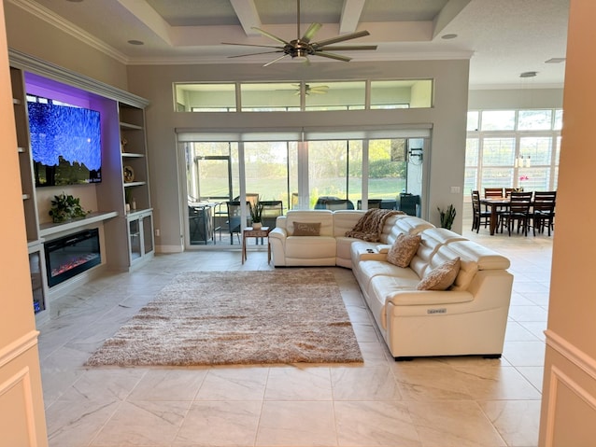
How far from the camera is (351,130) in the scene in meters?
7.06

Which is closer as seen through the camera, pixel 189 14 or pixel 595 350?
pixel 595 350

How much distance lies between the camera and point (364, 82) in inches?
276

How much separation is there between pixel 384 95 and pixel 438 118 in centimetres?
106

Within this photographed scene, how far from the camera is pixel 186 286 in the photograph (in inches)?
204

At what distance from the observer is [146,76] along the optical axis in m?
6.97

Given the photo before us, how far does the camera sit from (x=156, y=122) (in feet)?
23.3

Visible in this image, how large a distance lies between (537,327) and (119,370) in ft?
12.8

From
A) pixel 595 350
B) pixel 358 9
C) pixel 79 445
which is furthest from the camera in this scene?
pixel 358 9

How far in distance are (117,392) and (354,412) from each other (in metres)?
1.69

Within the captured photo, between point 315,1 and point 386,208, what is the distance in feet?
12.8

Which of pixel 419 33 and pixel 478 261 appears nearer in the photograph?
pixel 478 261

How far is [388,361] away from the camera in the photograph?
10.4 feet

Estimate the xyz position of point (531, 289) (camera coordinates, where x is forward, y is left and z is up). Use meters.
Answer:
(4.99, -3.01, -0.86)

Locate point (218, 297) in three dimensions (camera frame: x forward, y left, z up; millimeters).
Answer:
(4710, 972, -898)

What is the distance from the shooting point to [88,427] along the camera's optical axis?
241 cm

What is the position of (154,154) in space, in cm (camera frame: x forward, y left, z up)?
(720, 266, 128)

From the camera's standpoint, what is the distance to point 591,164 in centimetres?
141

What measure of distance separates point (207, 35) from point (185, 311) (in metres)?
4.43

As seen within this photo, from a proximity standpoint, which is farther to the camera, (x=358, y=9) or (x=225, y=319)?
(x=358, y=9)

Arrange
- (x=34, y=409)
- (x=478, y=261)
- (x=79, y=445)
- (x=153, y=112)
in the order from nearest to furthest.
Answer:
(x=34, y=409) < (x=79, y=445) < (x=478, y=261) < (x=153, y=112)

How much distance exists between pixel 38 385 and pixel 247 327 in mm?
2198

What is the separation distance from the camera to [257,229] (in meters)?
6.48
